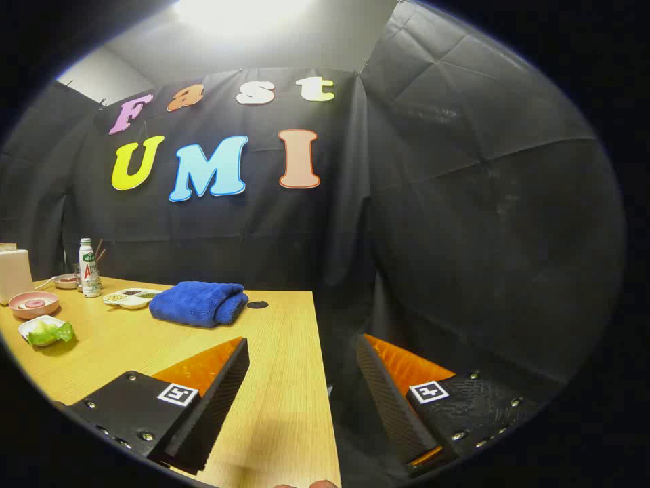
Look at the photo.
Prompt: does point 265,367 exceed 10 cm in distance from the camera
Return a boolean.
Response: true

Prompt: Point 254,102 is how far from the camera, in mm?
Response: 670 mm

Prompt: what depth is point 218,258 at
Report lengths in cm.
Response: 65 cm

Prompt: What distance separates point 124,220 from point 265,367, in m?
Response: 0.83 m

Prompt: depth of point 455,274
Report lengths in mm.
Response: 446 mm

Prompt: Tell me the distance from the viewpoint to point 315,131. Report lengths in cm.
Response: 71 cm

